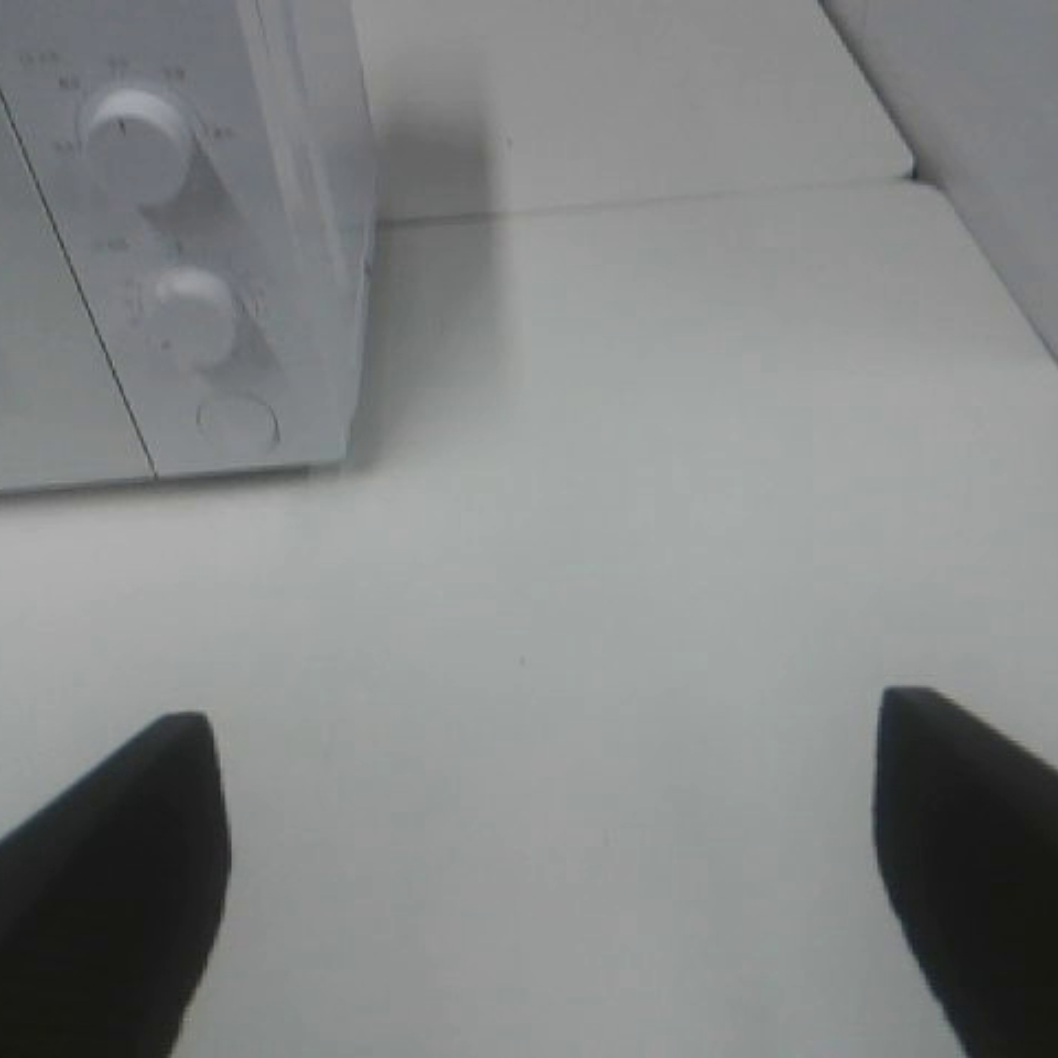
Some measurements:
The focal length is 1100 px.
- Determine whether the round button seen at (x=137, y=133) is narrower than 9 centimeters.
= Yes
